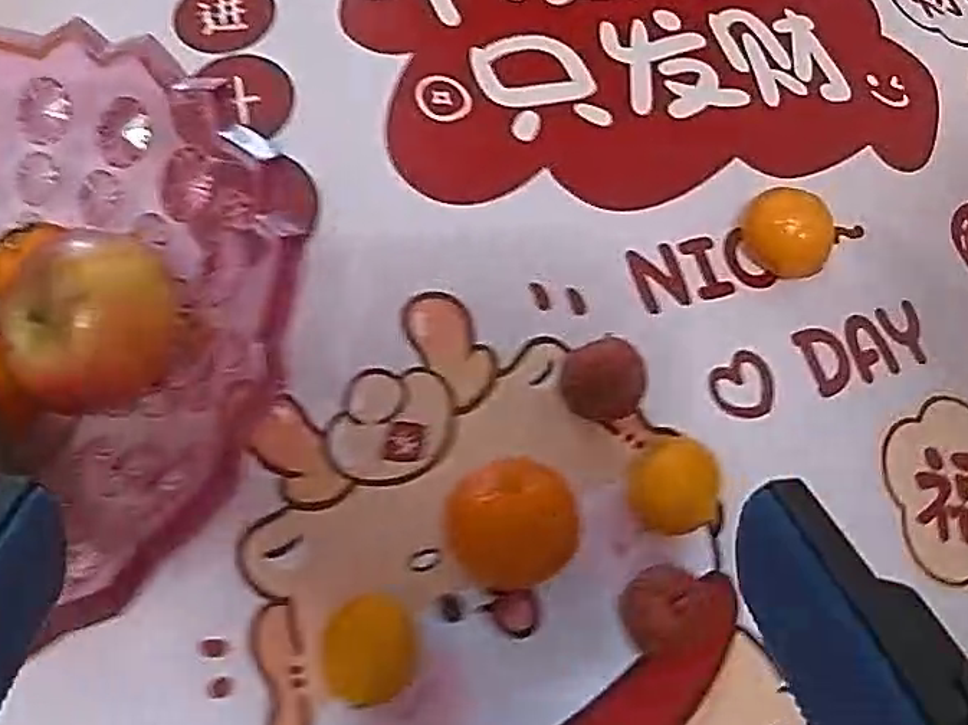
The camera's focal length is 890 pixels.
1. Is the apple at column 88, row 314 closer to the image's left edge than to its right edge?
Yes
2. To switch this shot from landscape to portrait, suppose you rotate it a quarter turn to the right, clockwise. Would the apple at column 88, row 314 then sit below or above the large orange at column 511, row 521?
Above
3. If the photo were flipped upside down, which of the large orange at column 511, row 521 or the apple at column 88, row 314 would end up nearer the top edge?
The large orange
